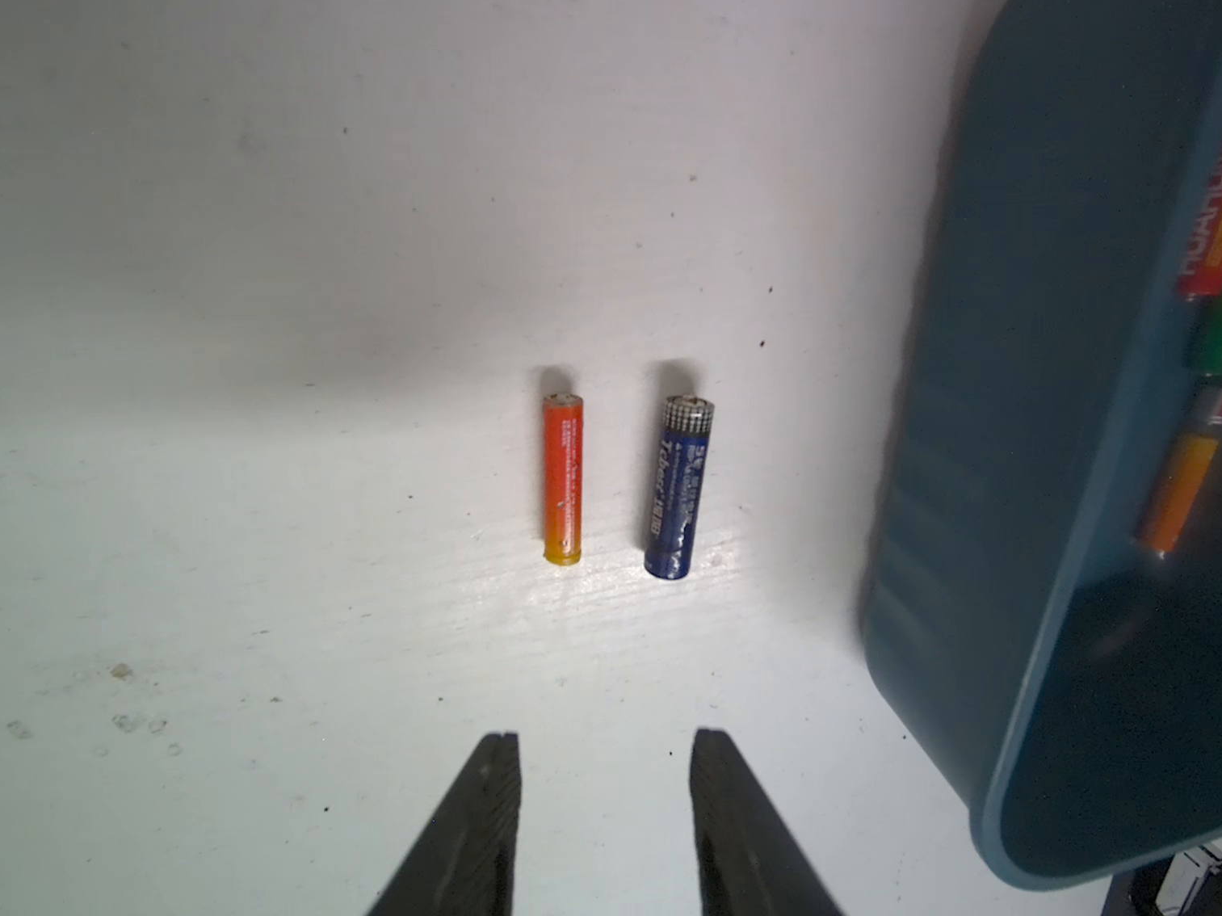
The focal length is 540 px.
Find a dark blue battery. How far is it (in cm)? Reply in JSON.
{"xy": [678, 488], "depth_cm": 14.4}
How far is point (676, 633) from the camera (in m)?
0.175
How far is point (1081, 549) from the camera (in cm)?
11.0
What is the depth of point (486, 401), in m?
0.136
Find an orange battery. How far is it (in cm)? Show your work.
Position in the image: (562, 480)
Opposite edges: (560, 565), (563, 393)
Span in pixels = sqrt((563 - 560)^2 + (565 - 393)^2) = 172 px
Actual span ≈ 4.4 cm
Depth = focal length * actual span / span in pixels = 540 * 4.4 / 172 = 13.8 cm
